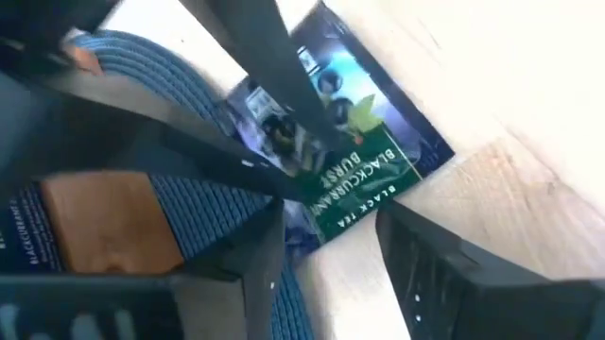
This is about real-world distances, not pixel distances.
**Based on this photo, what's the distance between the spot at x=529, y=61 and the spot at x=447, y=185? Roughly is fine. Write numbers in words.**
four centimetres

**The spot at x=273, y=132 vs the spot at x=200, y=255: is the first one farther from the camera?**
yes

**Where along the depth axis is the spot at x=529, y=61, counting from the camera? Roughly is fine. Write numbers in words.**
eight centimetres

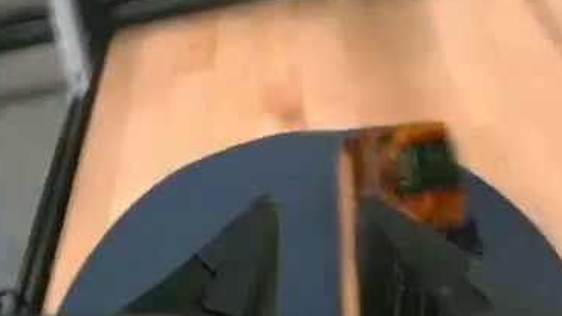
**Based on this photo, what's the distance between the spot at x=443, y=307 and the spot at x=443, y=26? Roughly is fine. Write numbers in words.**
forty-nine centimetres

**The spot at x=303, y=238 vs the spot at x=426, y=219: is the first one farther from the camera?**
yes

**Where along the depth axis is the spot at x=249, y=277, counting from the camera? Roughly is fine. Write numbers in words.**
seven centimetres

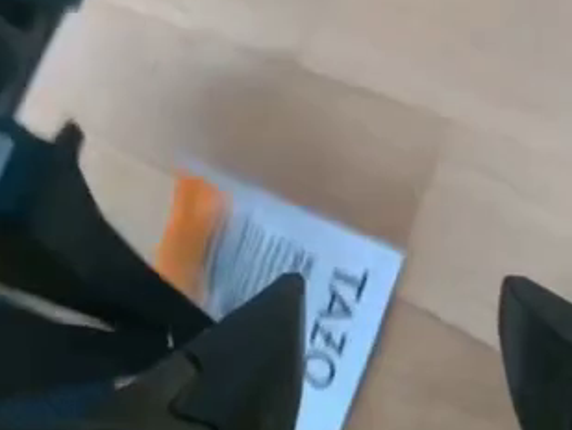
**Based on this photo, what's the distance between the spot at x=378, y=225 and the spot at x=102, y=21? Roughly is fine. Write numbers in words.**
fifteen centimetres

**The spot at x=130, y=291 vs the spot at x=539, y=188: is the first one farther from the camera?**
yes

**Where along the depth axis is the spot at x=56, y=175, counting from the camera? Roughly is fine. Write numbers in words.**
fifteen centimetres

